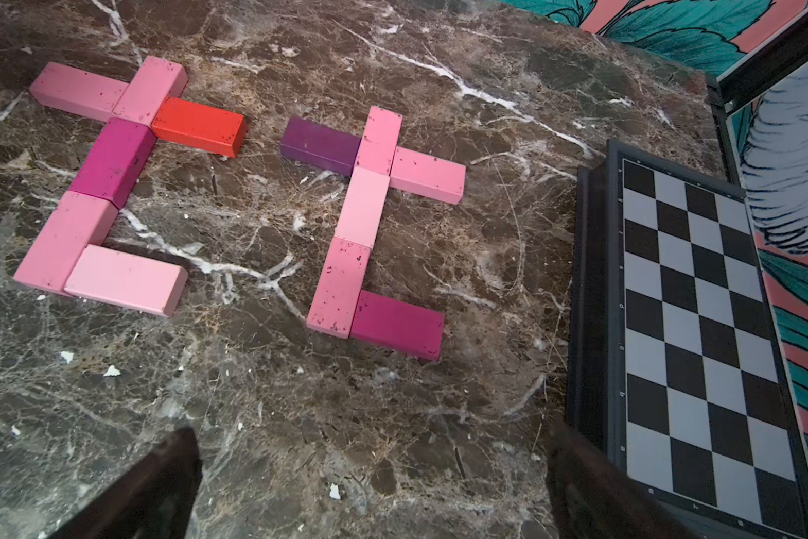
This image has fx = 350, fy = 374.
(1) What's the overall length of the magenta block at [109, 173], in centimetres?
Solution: ~5.8 centimetres
